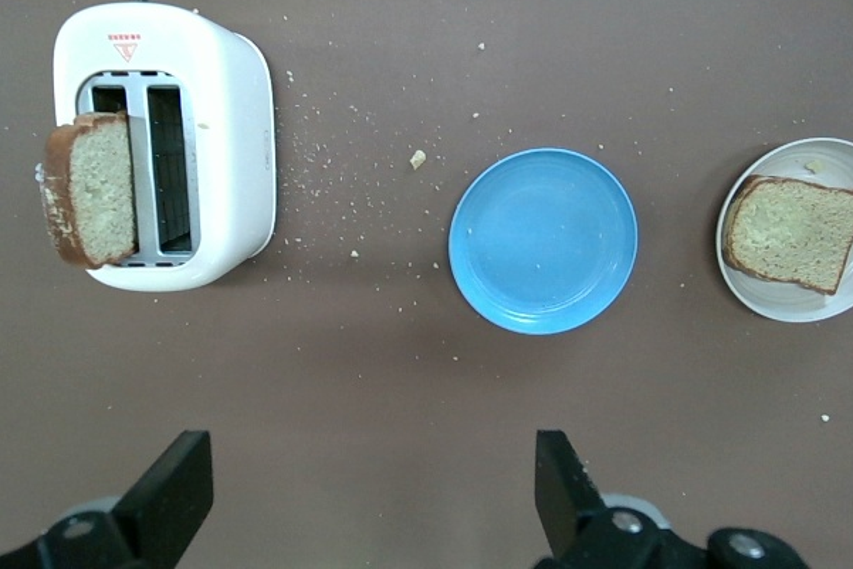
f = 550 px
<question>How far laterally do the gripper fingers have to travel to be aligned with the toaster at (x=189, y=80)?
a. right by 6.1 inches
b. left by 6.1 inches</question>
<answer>b. left by 6.1 inches</answer>
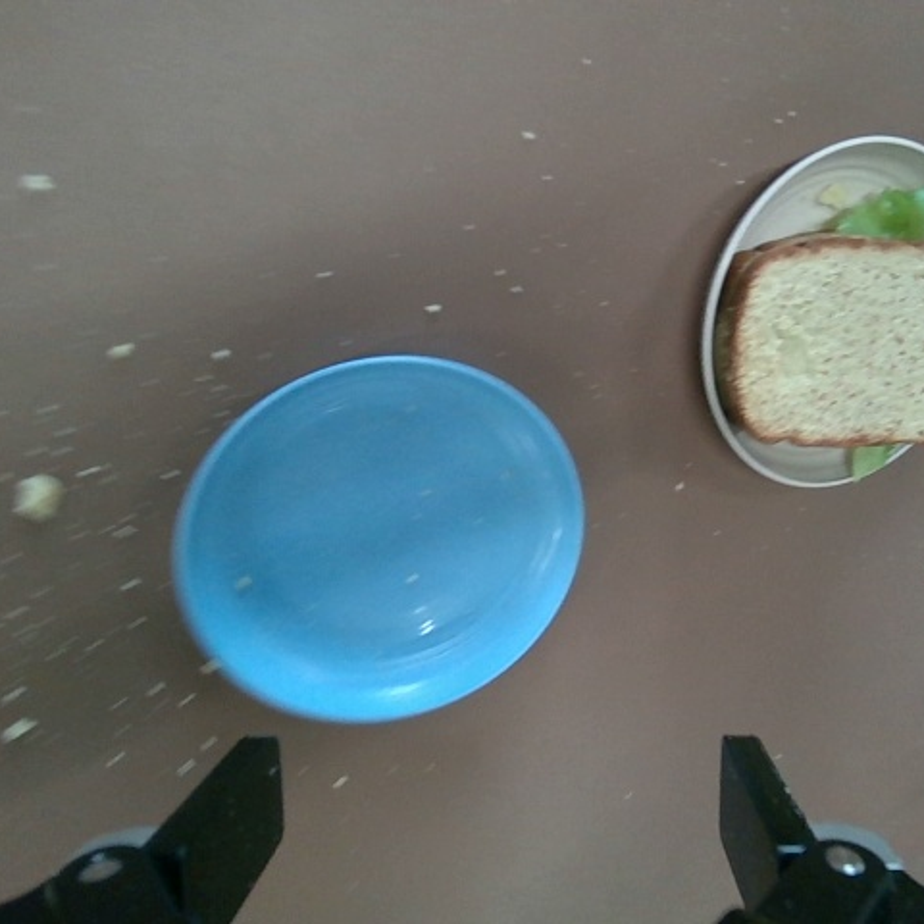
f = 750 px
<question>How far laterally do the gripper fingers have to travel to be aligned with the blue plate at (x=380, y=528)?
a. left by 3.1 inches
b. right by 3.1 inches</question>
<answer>a. left by 3.1 inches</answer>
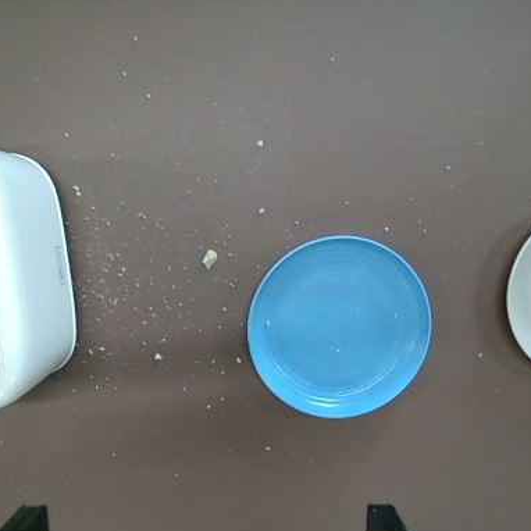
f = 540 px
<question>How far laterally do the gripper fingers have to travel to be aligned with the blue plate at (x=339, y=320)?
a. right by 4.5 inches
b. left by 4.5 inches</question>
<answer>a. right by 4.5 inches</answer>
